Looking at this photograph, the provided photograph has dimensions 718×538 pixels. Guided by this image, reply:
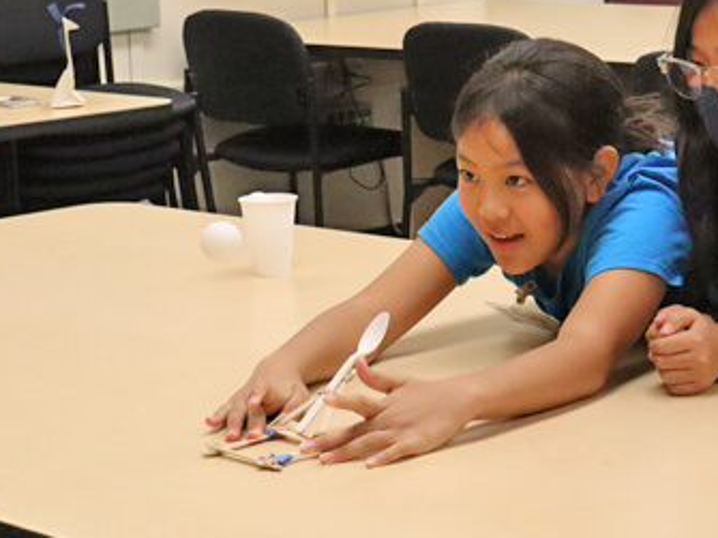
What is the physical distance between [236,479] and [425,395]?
0.18 m

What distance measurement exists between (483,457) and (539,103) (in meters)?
0.42

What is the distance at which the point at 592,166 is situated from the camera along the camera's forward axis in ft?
5.96

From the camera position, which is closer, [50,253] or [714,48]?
[714,48]

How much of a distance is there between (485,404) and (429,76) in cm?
287

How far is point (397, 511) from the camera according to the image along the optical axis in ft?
4.58

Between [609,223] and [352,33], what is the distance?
347 centimetres

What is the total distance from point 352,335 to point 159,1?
11.8ft

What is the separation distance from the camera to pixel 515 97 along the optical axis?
1777 millimetres

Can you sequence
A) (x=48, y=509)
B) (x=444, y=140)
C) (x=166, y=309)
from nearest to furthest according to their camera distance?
1. (x=48, y=509)
2. (x=166, y=309)
3. (x=444, y=140)

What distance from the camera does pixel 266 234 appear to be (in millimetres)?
2199

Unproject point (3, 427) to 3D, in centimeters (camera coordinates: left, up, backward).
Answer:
(32, -14, -165)

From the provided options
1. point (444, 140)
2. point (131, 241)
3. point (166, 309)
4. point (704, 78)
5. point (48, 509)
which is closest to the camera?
point (48, 509)

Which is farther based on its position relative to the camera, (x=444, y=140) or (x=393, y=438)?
(x=444, y=140)

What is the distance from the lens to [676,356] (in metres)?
1.65

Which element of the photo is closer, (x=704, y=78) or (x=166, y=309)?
(x=704, y=78)

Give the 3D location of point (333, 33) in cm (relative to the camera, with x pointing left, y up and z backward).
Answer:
(7, 68, -522)

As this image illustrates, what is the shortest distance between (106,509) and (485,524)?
0.30m

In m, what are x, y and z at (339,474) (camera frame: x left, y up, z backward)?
(0.02, -0.17, -1.50)

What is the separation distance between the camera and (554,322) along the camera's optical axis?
6.27 ft

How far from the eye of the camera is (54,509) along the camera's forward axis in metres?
1.44

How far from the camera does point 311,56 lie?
504cm

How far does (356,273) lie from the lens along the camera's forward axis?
222 cm
